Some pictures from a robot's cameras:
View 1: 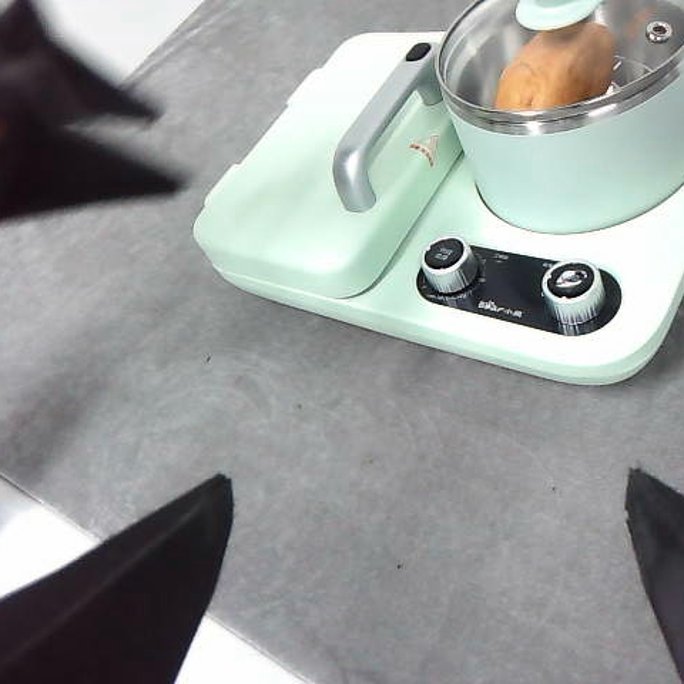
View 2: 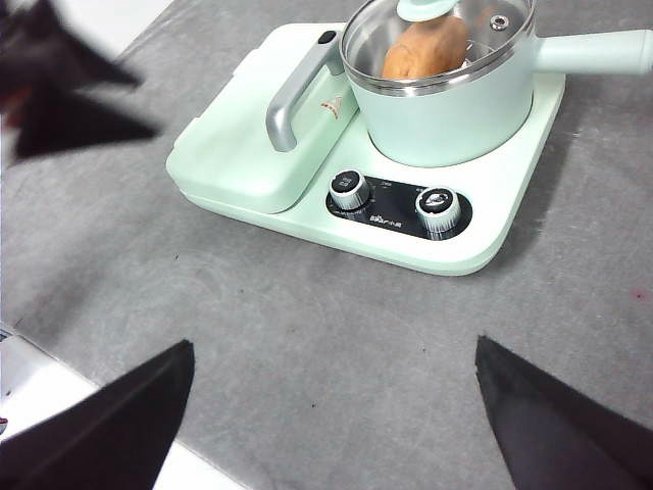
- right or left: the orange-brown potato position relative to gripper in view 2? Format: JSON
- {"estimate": "right"}
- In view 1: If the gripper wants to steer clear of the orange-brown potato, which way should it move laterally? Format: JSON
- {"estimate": "left"}
